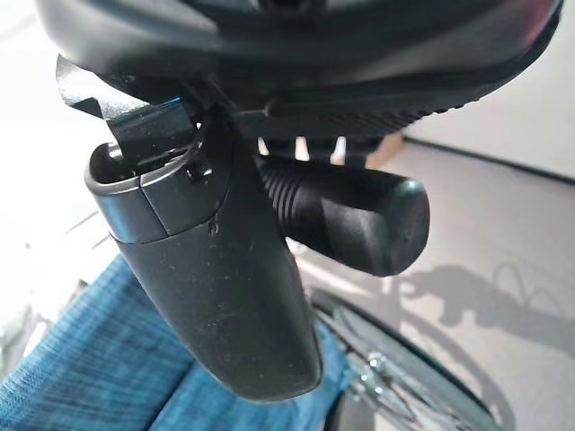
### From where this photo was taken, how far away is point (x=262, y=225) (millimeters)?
72 mm

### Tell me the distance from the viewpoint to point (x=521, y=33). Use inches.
1.7 in

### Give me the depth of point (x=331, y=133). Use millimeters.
76 mm

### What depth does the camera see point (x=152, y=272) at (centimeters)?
6.5 cm

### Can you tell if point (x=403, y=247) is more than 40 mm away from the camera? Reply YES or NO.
YES

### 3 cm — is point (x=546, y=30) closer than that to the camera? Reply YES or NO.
NO

